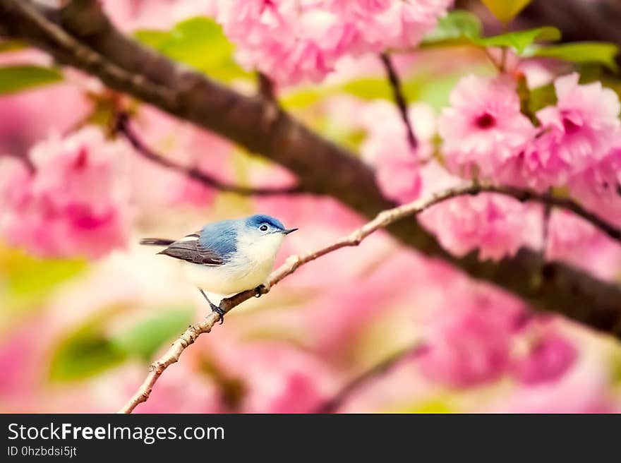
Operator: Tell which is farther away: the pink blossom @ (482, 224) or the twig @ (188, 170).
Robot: twig
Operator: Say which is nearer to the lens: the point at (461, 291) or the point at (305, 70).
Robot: point at (305, 70)
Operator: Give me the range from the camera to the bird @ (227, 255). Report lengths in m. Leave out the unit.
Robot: 0.616
